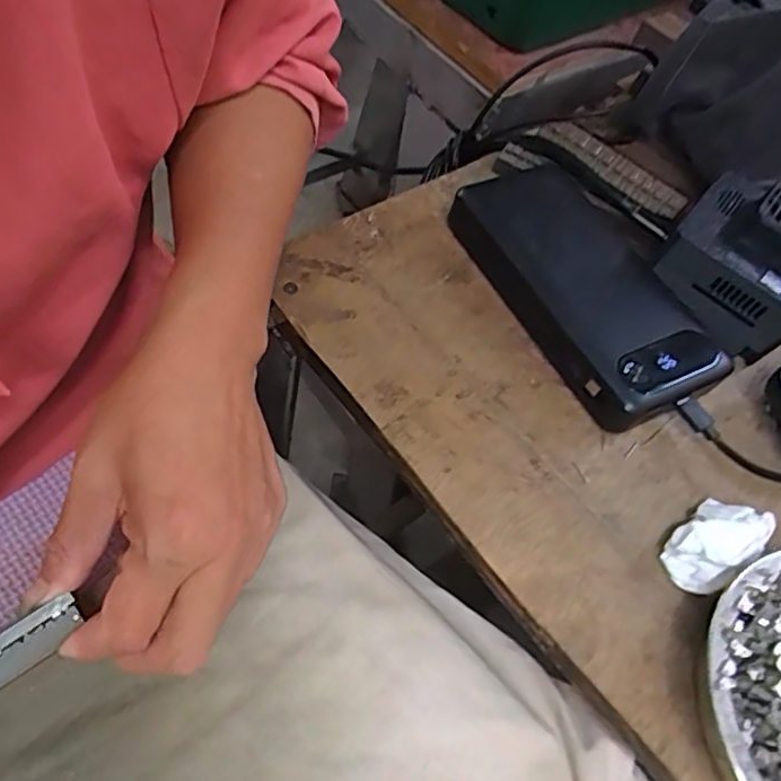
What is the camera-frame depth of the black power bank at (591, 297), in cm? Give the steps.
Opposite edges: (498, 175), (670, 407)
Real size across the line of sight ≈ 14.9 cm
Size in the image = √((670 − 498)² + (407 − 175)²) = 289 px
Focal length ≈ 630 px
Distance = focal length × real size ÷ size in the image = 630 × 14.9 ÷ 289 = 32.5 cm
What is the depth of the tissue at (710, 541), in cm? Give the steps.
Opposite edges: (684, 591), (767, 511)
Real size across the line of sight ≈ 4.9 cm
Size in the image = √((767 − 684)² + (591 − 511)²) = 115 px
Distance = focal length × real size ÷ size in the image = 630 × 4.9 ÷ 115 = 26.8 cm
